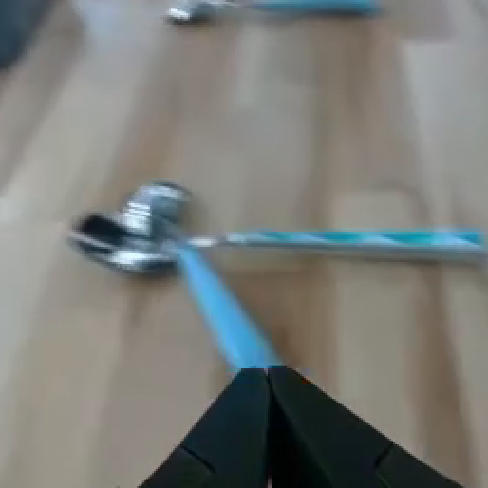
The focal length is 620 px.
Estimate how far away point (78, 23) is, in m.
0.486
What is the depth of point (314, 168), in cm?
31.1
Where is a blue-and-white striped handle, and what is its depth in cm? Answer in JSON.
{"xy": [445, 244], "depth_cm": 25.1}
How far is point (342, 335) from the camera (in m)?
0.237
